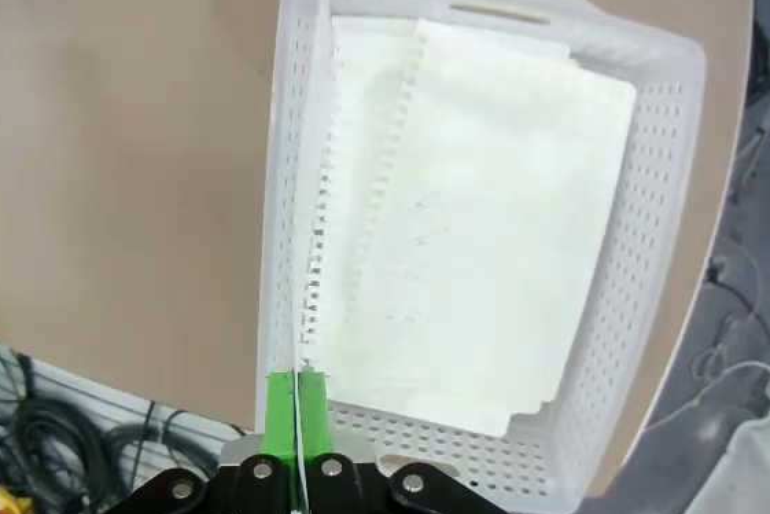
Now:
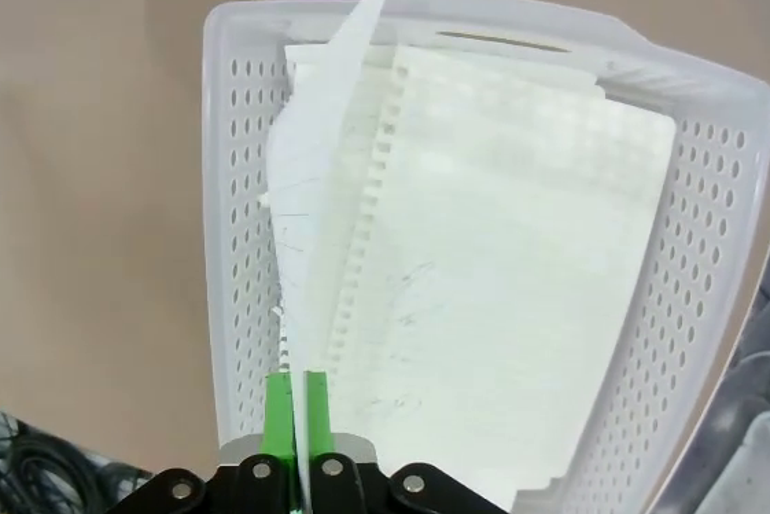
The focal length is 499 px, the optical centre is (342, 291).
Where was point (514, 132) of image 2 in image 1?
[506, 92]
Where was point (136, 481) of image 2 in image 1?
[141, 446]
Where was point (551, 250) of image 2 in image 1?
[536, 189]
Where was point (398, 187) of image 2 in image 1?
[414, 132]
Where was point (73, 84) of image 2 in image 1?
[141, 43]
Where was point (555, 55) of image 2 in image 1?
[537, 29]
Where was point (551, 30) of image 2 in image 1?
[532, 5]
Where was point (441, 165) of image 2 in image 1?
[448, 116]
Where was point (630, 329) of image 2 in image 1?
[605, 259]
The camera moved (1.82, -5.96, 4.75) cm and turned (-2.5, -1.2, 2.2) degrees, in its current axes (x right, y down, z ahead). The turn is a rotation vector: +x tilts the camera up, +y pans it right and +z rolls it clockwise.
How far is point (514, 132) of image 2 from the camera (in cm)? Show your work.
Match in image 1: (506, 92)
Lens distortion: too large to triangulate
Depth ≈ 21.4 cm
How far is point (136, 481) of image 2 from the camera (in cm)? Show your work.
Match in image 1: (141, 446)
Lens distortion: too large to triangulate
Depth ≈ 58.8 cm
